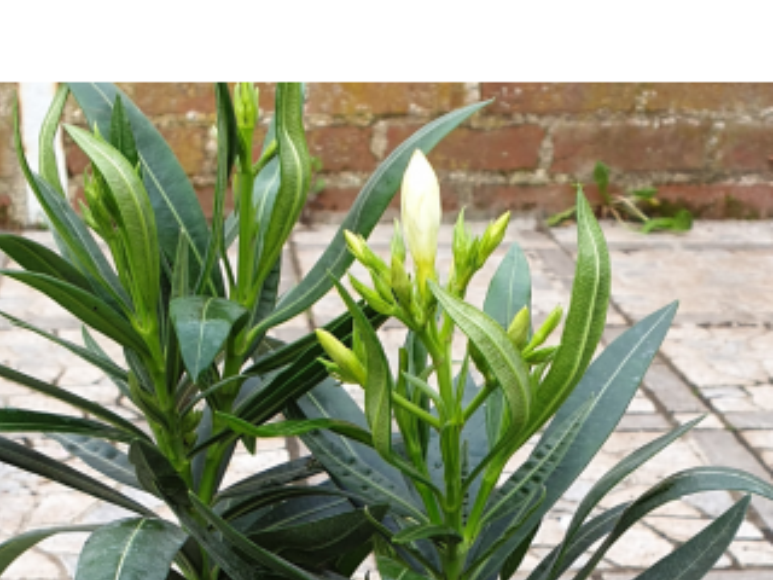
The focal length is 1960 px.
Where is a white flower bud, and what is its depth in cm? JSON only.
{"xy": [421, 216], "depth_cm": 70.7}
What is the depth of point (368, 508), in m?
0.791
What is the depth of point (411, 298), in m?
0.709
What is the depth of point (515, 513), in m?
0.797
